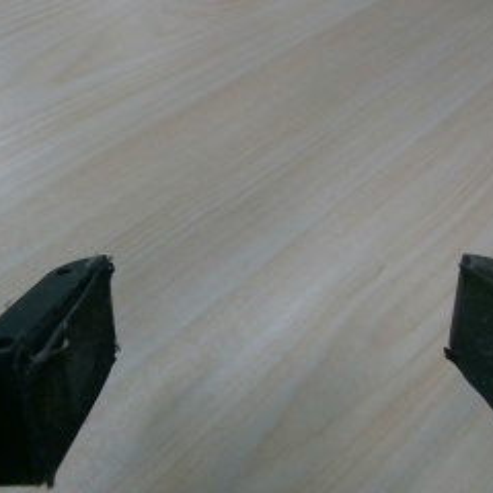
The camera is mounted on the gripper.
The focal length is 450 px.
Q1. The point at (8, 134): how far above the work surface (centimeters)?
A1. 0.0

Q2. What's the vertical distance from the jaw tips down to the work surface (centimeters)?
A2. 3.2

